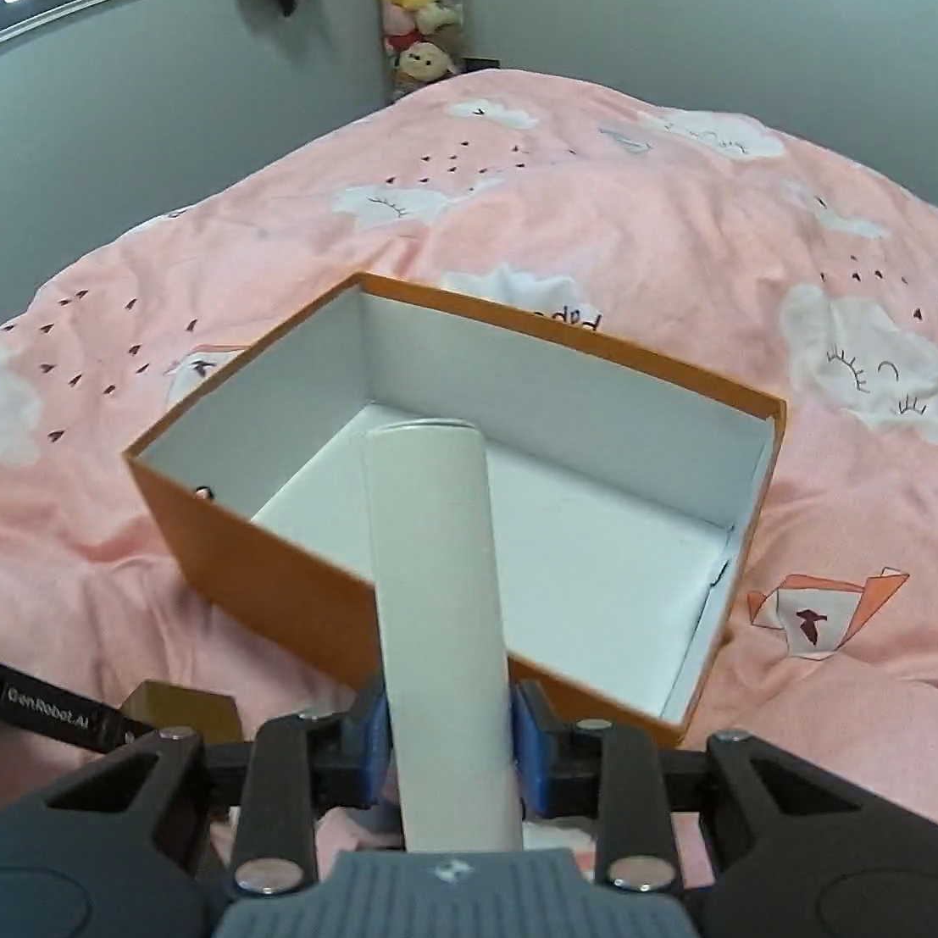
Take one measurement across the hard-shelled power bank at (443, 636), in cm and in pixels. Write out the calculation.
Actual size ≈ 2.5 cm
Endpoints: (381, 643), (502, 631)
Apparent size = √((502 − 381)² + (643 − 631)²) = 122 px
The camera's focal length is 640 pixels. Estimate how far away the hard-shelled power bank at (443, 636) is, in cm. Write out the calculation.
Distance = focal length × actual size ÷ apparent size = 640 × 2.5 ÷ 122 = 13.1 cm
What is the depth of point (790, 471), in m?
0.392
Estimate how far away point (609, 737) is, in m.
0.092
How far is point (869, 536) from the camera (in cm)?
32.9
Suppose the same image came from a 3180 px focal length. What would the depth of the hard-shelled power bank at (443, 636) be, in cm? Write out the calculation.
Distance = focal length × actual size ÷ apparent size = 3180 × 2.5 ÷ 122 = 65.2 cm
